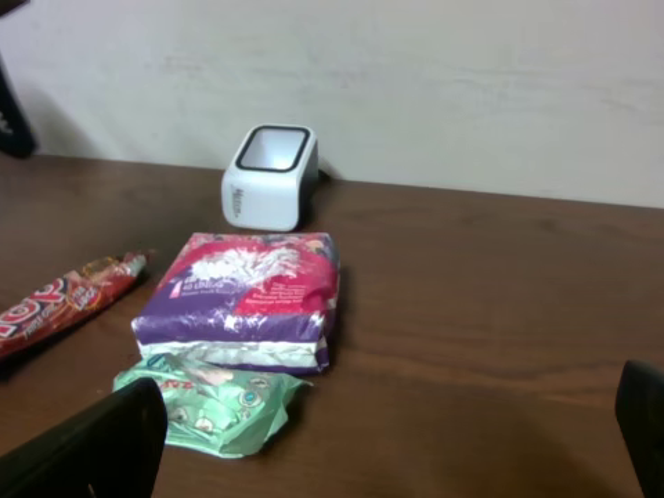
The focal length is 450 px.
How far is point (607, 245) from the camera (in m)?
0.495
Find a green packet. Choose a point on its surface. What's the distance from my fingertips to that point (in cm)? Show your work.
Where the fingertips would meet: pixel (379, 412), depth ~ 9.5 cm
Green packet: pixel (226, 403), depth ~ 25.4 cm
Forward = object depth - fingertip depth = 25.4 - 9.5 = 15.9 cm
Right of the fingertips ~ -8.7 cm
Down from the fingertips ~ 5.4 cm
Total distance = sqrt(forward**2 + right**2 + down**2) = sqrt(15.9**2 + (-8.7)**2 + 5.4**2) = 18.9 cm
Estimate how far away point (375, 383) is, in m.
0.318
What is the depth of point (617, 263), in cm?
46.1
